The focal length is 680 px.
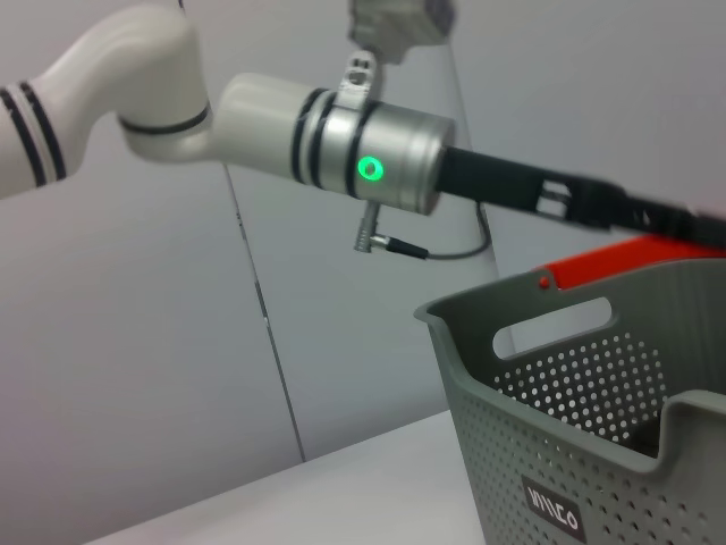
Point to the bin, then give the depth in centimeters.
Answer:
(591, 454), 31.2 centimeters

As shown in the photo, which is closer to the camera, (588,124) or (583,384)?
(583,384)

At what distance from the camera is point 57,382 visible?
2.656 feet

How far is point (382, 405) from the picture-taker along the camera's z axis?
0.890 m

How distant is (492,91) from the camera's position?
78.9cm

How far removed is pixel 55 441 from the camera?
81.7 cm

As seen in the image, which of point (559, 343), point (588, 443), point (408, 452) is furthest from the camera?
point (408, 452)

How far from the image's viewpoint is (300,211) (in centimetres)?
84.0

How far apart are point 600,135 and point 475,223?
245 millimetres

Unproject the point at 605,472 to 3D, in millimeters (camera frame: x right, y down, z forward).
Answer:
(106, 90, 313)

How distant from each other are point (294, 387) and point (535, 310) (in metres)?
0.401

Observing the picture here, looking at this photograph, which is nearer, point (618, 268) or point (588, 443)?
point (588, 443)

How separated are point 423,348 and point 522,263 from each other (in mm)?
168

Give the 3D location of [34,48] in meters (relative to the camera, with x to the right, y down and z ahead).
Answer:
(-0.369, -0.249, 0.763)

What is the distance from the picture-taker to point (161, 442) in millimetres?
841

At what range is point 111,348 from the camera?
0.816 meters

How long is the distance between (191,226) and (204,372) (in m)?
0.179

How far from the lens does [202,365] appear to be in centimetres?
84.0
